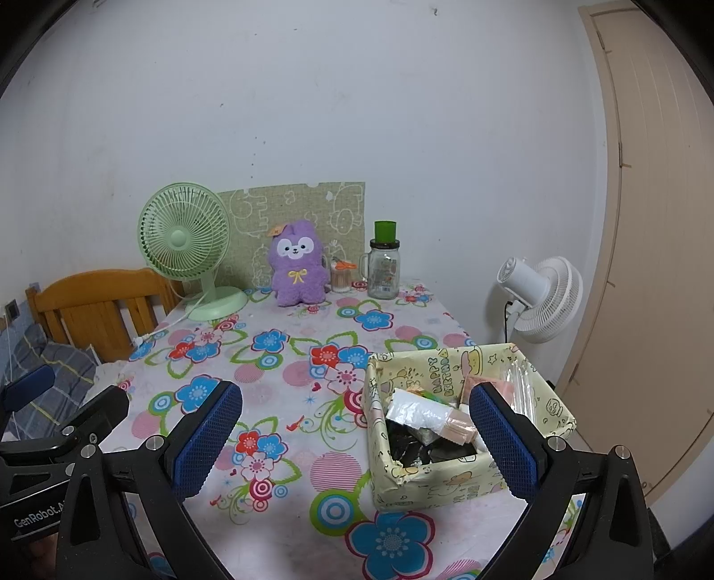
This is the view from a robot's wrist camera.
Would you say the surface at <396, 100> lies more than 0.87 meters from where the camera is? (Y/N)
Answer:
N
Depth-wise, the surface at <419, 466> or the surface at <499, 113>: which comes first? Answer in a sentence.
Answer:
The surface at <419, 466> is closest.
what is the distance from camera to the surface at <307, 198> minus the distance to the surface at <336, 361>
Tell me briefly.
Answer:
Around 0.233 meters deeper.
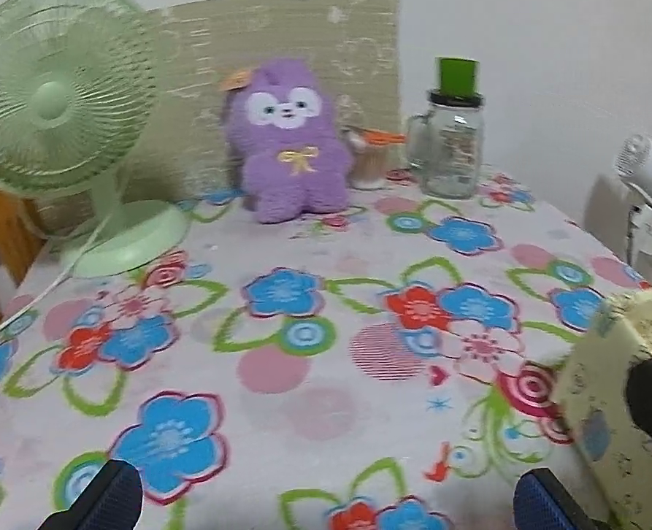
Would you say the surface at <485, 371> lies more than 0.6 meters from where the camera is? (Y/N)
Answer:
N
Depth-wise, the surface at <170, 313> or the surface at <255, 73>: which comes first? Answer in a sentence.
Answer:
The surface at <170, 313> is closest.
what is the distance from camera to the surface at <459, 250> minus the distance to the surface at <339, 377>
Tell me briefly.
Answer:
Around 0.152 meters deeper.
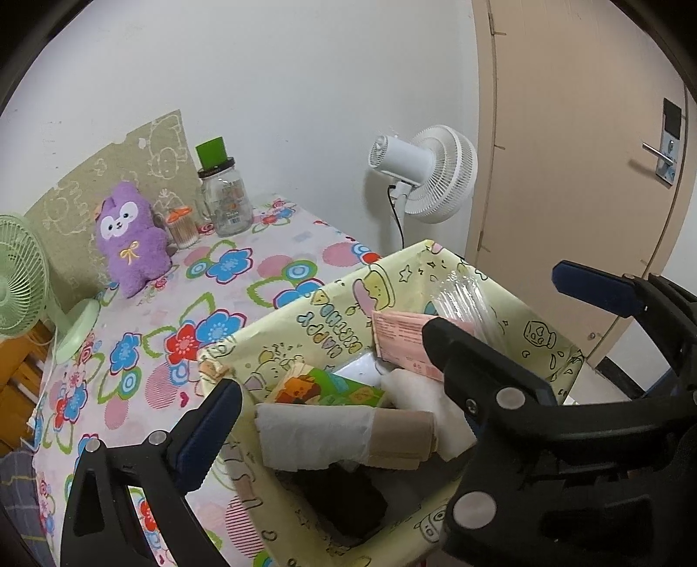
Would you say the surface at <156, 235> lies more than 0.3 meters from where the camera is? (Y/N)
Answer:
Y
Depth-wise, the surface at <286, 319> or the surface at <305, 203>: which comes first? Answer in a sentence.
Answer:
The surface at <286, 319> is closest.
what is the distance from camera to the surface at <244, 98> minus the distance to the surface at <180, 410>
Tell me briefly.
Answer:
Around 0.202 meters deeper.
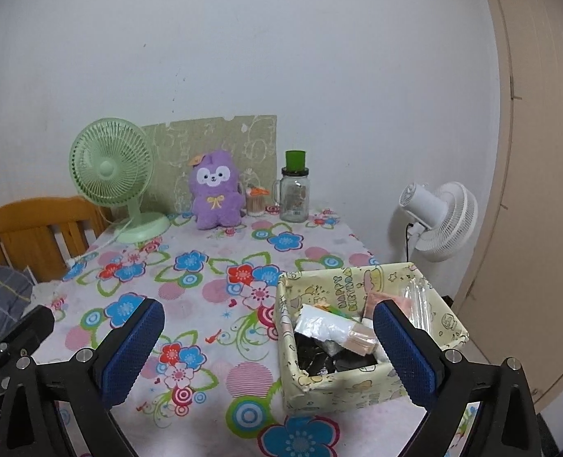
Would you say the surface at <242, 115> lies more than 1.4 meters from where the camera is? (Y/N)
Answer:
N
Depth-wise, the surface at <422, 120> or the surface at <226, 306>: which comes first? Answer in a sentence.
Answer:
The surface at <226, 306> is closest.
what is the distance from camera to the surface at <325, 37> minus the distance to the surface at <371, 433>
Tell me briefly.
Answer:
Around 0.405 meters deeper.
